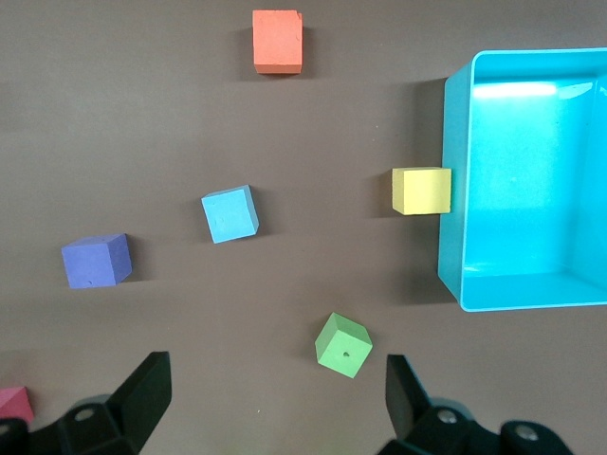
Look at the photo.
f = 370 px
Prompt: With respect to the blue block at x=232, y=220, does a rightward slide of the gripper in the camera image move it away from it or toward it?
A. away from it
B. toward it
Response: A

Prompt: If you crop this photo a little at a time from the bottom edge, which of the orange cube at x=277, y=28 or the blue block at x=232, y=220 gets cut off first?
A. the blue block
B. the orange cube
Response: A

